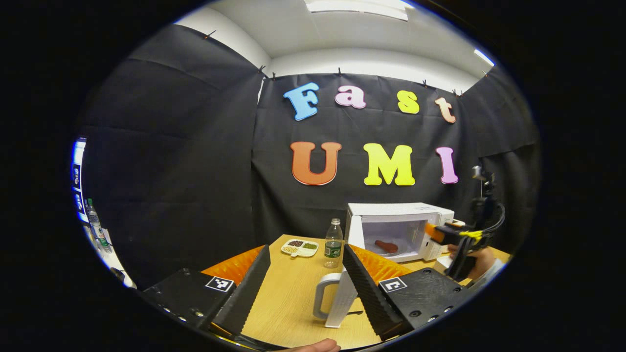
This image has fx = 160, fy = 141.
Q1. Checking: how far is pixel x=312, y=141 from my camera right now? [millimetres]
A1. Approximately 953 mm.

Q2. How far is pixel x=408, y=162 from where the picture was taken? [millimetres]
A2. 855 mm or so.

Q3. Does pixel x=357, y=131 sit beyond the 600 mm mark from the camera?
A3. Yes

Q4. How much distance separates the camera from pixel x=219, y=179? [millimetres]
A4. Around 715 mm.

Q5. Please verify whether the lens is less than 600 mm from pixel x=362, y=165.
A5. No

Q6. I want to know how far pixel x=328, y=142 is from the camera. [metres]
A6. Depth: 0.942 m.

